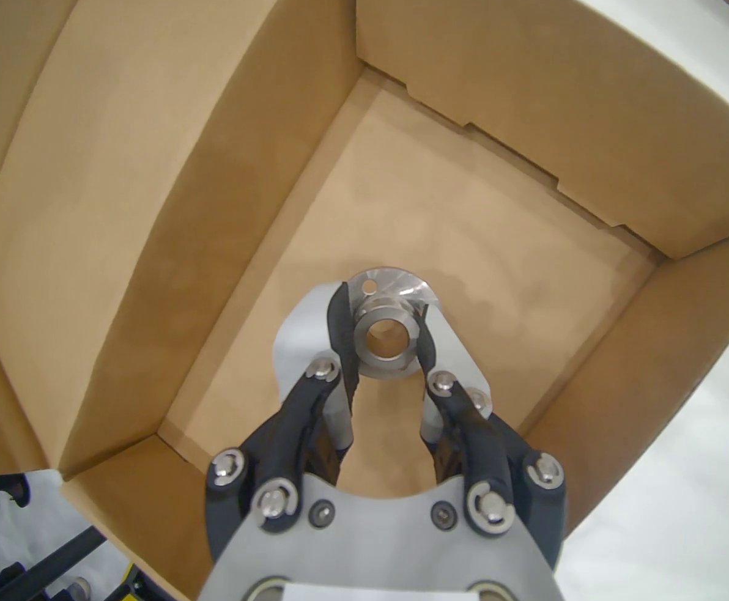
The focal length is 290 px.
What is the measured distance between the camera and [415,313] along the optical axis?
133mm

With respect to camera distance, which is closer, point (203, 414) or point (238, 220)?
point (238, 220)

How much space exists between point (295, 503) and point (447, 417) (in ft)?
0.151

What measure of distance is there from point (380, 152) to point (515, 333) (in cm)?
13.1

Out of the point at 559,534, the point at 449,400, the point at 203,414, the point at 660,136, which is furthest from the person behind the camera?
the point at 203,414

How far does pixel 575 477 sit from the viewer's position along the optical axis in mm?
120

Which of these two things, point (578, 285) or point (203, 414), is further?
point (203, 414)

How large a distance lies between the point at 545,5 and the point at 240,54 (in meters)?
0.120

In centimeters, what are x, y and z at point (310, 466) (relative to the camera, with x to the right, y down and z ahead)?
(-1.4, 4.4, 7.6)

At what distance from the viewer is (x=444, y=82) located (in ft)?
0.499

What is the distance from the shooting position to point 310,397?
0.087m

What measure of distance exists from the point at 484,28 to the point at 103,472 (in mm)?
297

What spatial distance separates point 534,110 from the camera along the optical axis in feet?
0.451

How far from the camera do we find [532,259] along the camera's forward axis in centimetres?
16.2

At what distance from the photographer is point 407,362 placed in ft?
0.440

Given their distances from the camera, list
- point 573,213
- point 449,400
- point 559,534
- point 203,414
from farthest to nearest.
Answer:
point 203,414 > point 573,213 > point 449,400 > point 559,534

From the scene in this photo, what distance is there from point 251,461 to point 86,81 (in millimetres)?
233

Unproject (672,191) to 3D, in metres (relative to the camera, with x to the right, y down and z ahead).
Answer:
(0.140, -0.050, 0.121)

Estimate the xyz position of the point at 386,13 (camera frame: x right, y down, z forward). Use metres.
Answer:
(0.010, -0.139, 0.138)

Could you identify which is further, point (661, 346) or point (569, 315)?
point (569, 315)

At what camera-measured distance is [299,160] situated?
17.3 centimetres

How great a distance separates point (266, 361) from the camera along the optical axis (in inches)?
7.43

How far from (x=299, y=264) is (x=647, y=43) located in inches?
7.09
